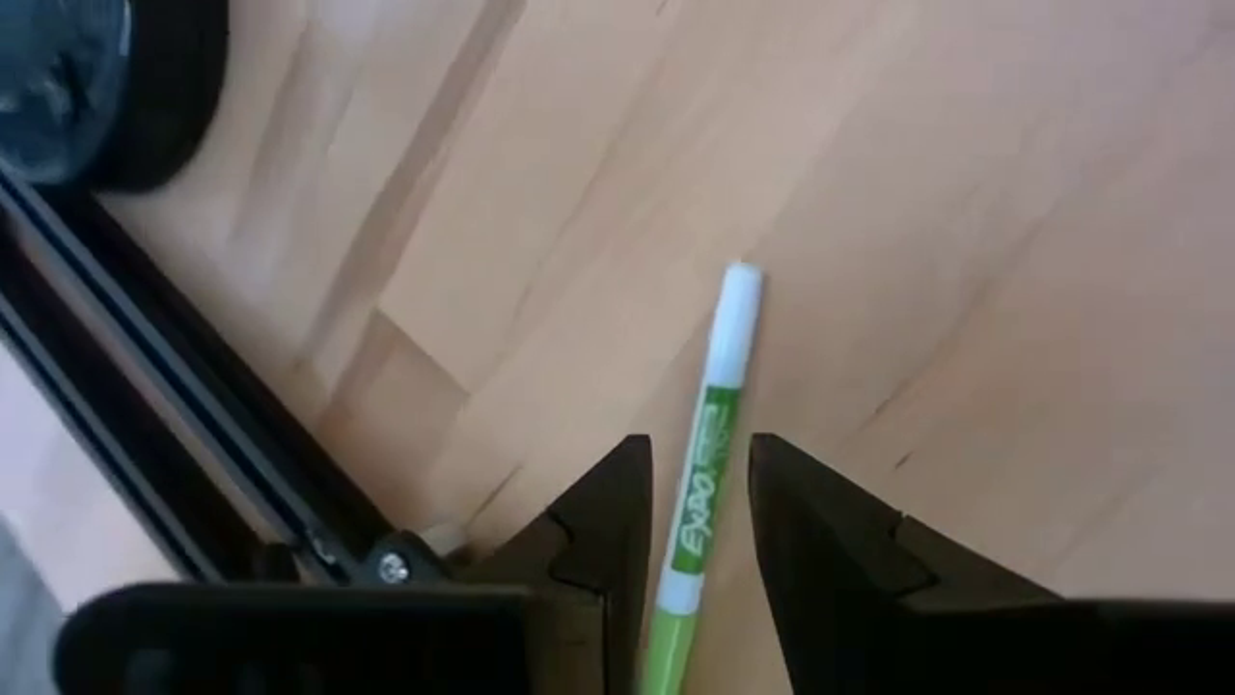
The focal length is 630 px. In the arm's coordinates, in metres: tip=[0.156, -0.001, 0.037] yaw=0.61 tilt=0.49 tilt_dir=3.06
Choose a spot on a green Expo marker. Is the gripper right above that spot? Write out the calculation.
Green Expo marker: pixel (736, 319)
Where the gripper would land: (742, 419)
Error right in the image ≈ -0.001 m
Error up in the image ≈ 0.025 m
Image right, in the arm's axes = (cos(yaw), sin(yaw)) = (cos(0.61), sin(0.61)) = (0.820, 0.573)
Image up, in the arm's axes = (-sin(yaw), cos(yaw)) = (-0.573, 0.820)
Move = error right · image right + error up · image up = -0.001 · (0.820, 0.573) + 0.025 · (-0.573, 0.820) = (-0.015, 0.020) m
Goal = tip + move = (0.156, -0.001) + (-0.015, 0.020) = (0.141, 0.019) m
Length of the move = √((-0.015)² + 0.020²) = 0.025 m
Lined up (within 0.02 m)? 0.025 ≥ 0.02, so no
